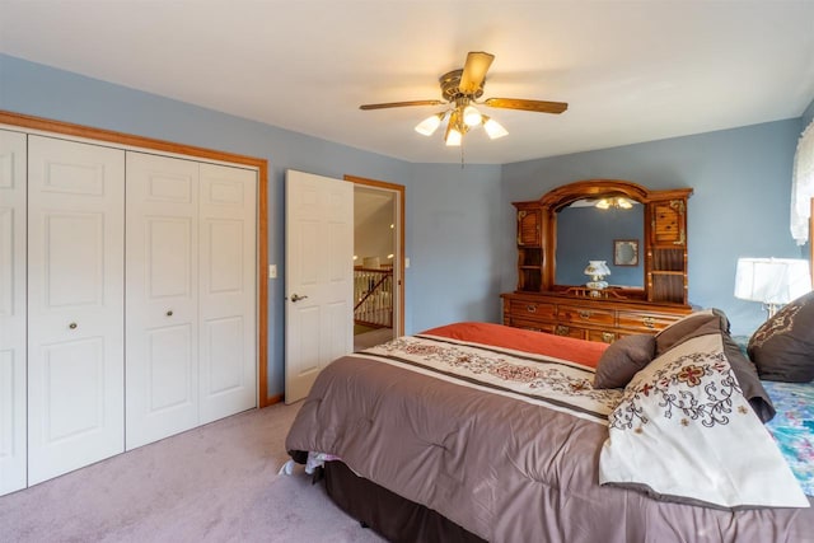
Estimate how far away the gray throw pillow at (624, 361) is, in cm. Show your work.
Edges: (595, 387), (650, 334)
Actual size ≈ 31.7 cm
Size in pixels = √((650 - 595)² + (387 - 334)²) = 76 px
Focal length ≈ 380 px
Depth = focal length × actual size / size in pixels = 380 × 31.7 / 76 = 158.5 cm
